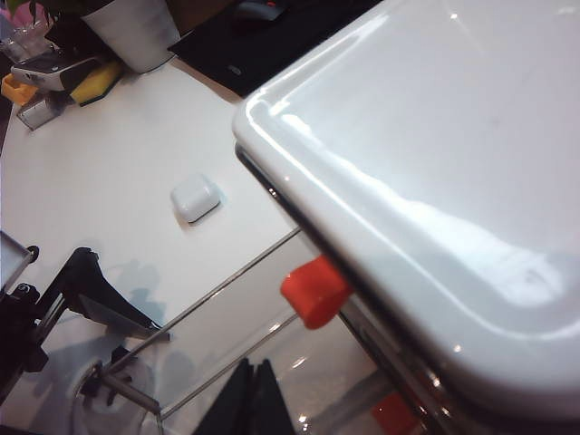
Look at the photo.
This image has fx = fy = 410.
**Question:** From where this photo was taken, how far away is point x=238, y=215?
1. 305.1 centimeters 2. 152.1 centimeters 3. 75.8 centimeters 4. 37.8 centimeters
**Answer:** 4

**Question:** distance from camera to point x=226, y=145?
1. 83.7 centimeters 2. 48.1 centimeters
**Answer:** 2

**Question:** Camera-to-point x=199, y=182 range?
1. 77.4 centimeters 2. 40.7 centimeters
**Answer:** 2

